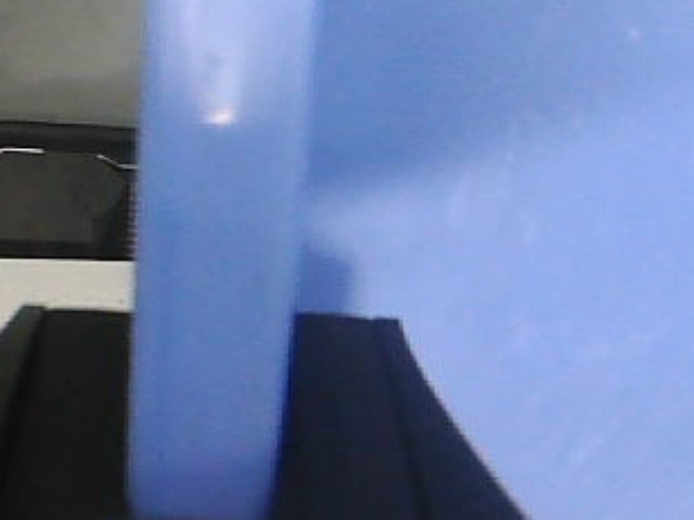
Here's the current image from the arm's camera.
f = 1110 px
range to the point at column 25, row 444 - 8.9 cm
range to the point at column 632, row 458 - 18.6 cm
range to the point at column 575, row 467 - 18.4 cm
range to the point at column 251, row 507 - 8.7 cm
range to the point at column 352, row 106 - 14.9 cm
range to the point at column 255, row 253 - 8.4 cm
